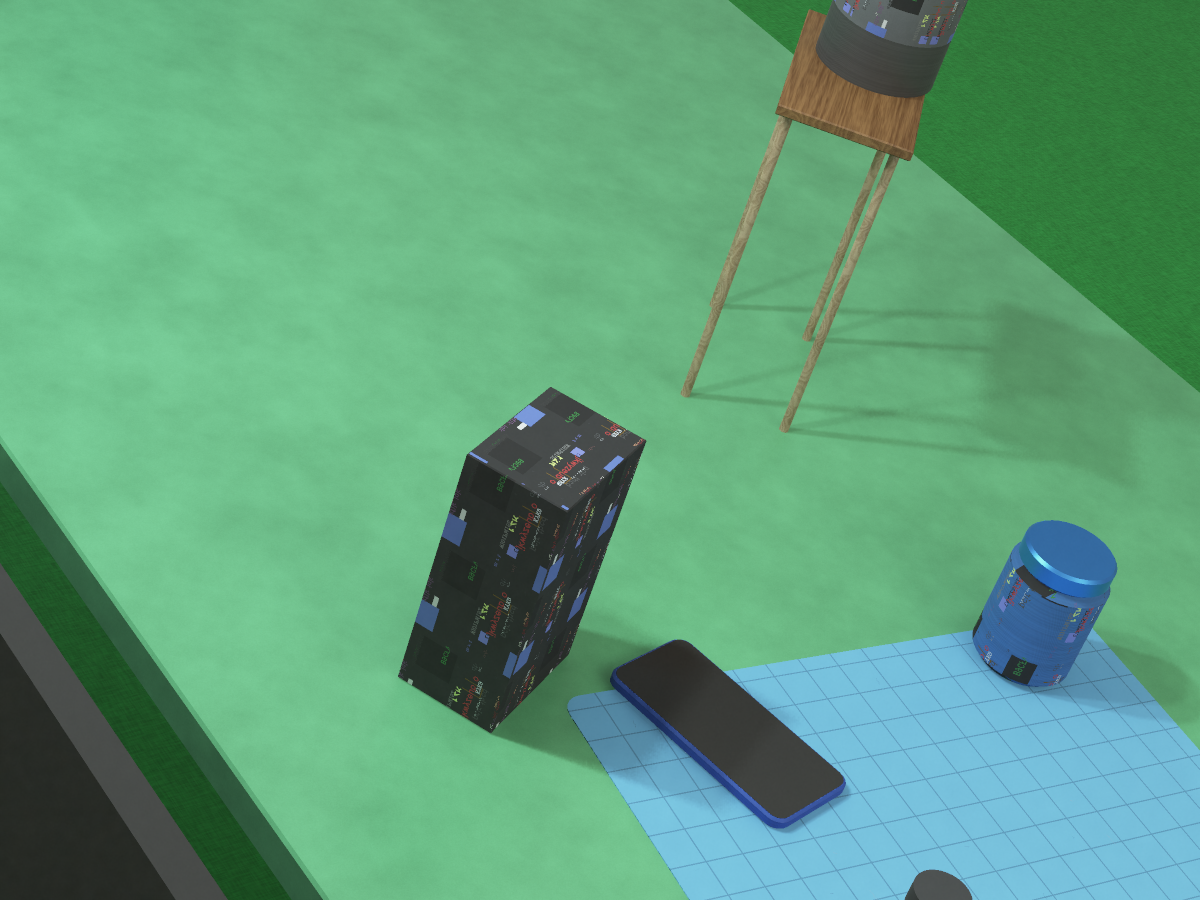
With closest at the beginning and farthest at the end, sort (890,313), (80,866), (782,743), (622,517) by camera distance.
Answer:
(80,866) < (782,743) < (622,517) < (890,313)

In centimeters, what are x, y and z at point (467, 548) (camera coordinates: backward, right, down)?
(-133.5, -7.5, 5.6)

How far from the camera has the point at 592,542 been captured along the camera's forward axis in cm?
137.3

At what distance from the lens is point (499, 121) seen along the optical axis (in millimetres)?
1988

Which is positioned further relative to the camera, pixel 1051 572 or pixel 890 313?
pixel 890 313

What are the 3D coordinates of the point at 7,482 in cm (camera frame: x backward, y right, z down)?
(-147.8, -37.3, 2.0)

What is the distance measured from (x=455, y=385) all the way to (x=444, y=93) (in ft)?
1.401

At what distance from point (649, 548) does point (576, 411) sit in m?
0.229

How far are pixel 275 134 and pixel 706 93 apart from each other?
17.85 inches

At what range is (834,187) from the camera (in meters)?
2.064

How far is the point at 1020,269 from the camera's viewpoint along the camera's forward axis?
2.039m

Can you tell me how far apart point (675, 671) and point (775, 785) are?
103 millimetres

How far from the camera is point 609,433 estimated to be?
136.0cm

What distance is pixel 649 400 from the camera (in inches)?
67.53

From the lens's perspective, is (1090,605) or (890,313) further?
(890,313)

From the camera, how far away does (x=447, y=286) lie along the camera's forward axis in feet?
5.779

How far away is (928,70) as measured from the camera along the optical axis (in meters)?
1.636
